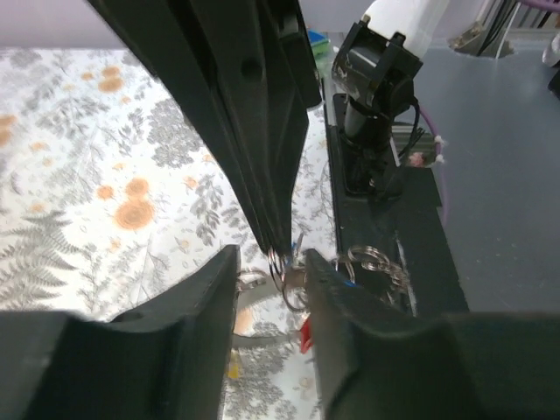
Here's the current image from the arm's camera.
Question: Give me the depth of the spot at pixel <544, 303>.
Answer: Estimated at 338 millimeters.

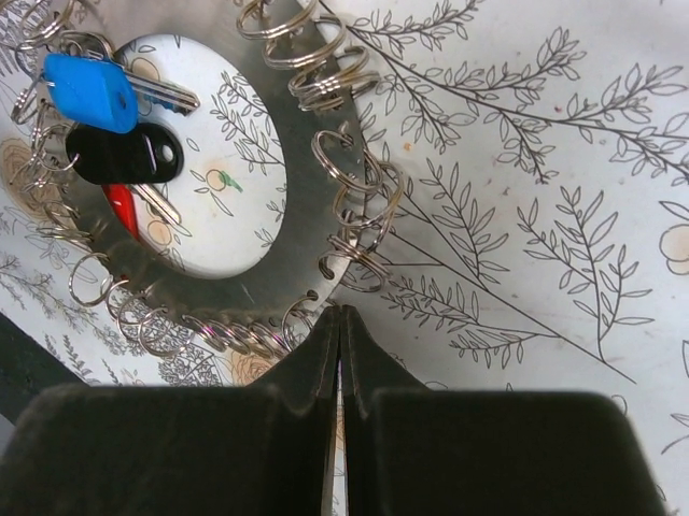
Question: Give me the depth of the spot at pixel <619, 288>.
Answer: Estimated at 112 millimeters.

